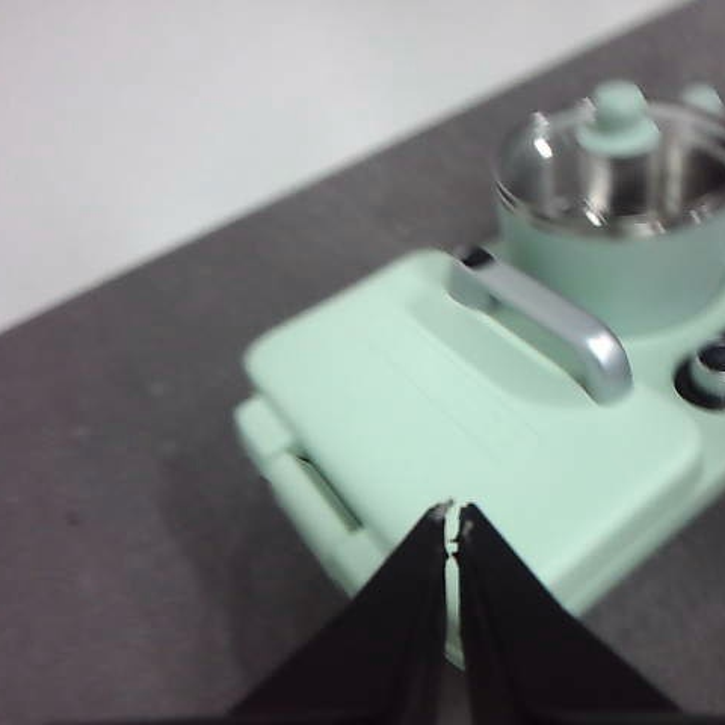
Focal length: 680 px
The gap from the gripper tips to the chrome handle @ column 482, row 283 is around 29 centimetres.
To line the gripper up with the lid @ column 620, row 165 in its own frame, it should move 10 centimetres to the right and 4 centimetres up.
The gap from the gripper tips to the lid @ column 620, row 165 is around 36 centimetres.
